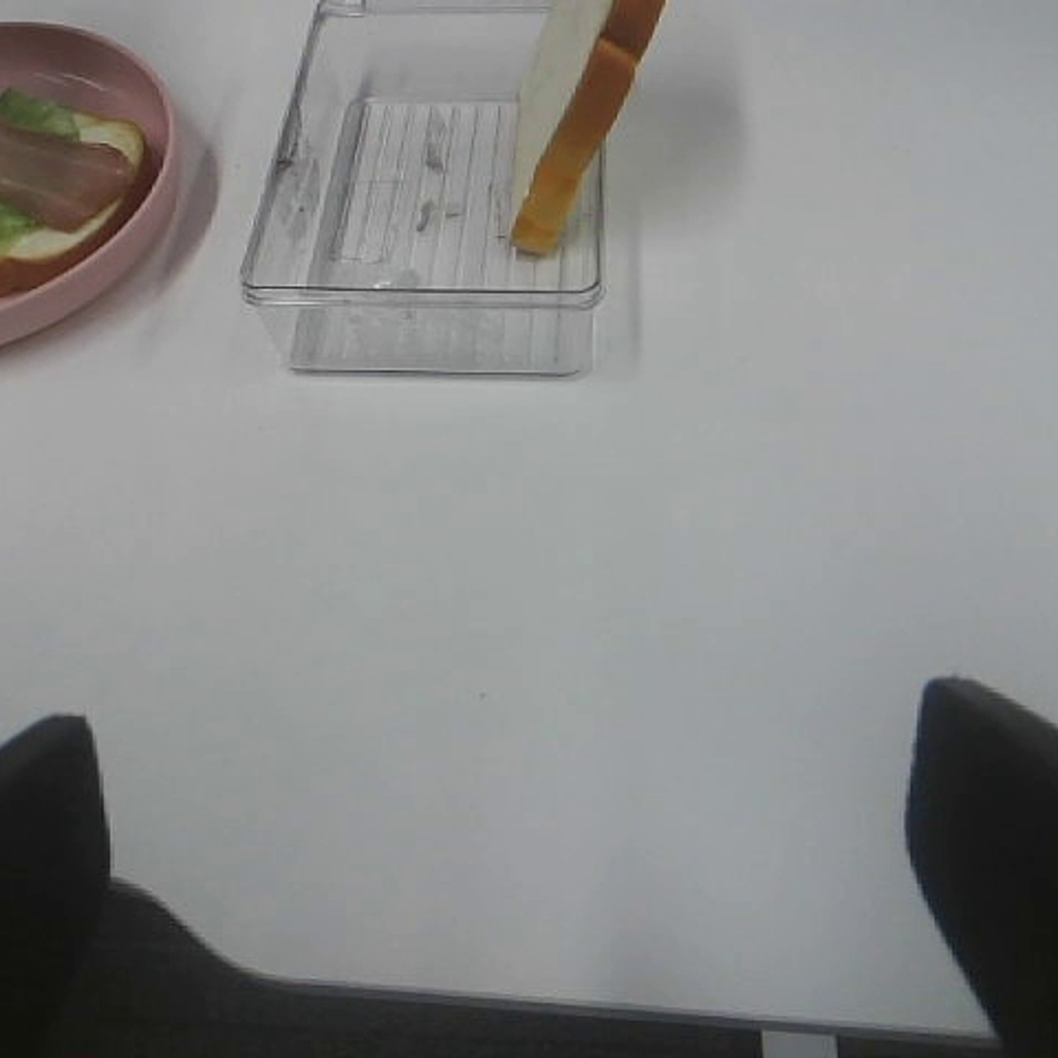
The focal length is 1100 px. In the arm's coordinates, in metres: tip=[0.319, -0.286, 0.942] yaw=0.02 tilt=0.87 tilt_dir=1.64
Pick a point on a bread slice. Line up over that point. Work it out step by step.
Bread slice: at (591, 45)
Spot straight below the gripper: (513, 971)
Gap right in the picture ≈ 0.033 m
Gap up in the picture ≈ 0.289 m
Picture right, in the arm's axes = (cos(yaw), sin(yaw)) = (cos(0.02), sin(0.02)) = (1.000, 0.020)
Picture up, in the arm's axes = (-sin(yaw), cos(yaw)) = (-0.020, 1.000)
Move = gap right * picture right + gap up * picture up = 0.033 * (1.000, 0.020) + 0.289 * (-0.020, 1.000) = (0.027, 0.290) m
Goal = tip + move = (0.319, -0.286) + (0.027, 0.290) = (0.346, 0.004) m
Length of the move = sqrt(0.027^2 + 0.290^2) = 0.291 m
Lined up before moving (within 0.02 m)? 0.291 >= 0.02, so no
